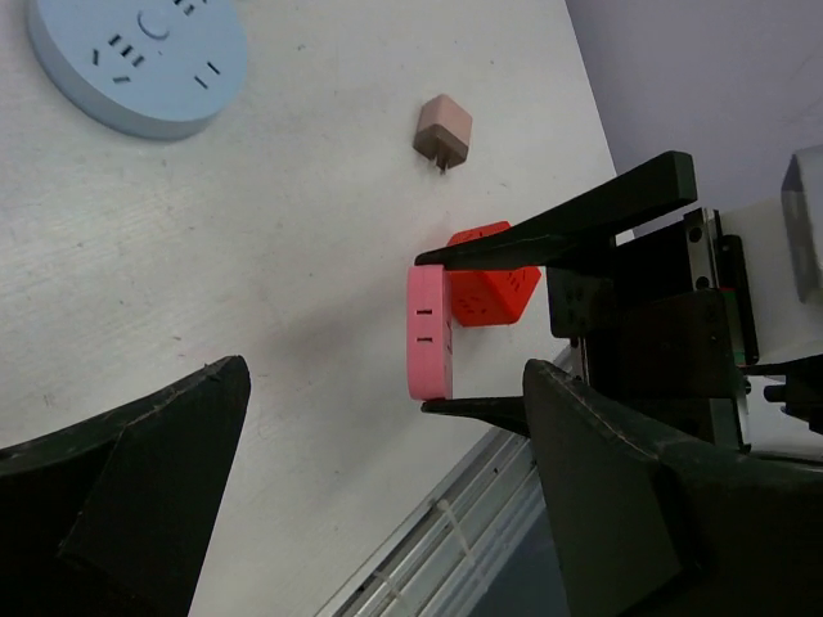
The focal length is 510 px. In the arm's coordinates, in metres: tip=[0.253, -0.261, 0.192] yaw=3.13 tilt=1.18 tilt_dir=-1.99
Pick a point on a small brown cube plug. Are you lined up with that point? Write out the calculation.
Small brown cube plug: at (444, 129)
Going straight down, the gripper lands at: (171, 372)
Error right in the image ~ 0.185 m
Error up in the image ~ 0.195 m
Image right, in the arm's axes = (cos(yaw), sin(yaw)) = (cos(3.13), sin(3.13)) = (-1.000, 0.012)
Image up, in the arm's axes = (-sin(yaw), cos(yaw)) = (-0.012, -1.000)
Move = error right * image right + error up * image up = 0.185 * (-1.000, 0.012) + 0.195 * (-0.012, -1.000) = (-0.187, -0.193) m
New position = tip + move = (0.253, -0.261) + (-0.187, -0.193) = (0.066, -0.454) m
Distance to move = sqrt((-0.187)**2 + (-0.193)**2) = 0.269 m
Lined up (within 0.02 m)? 0.269 >= 0.02, so no
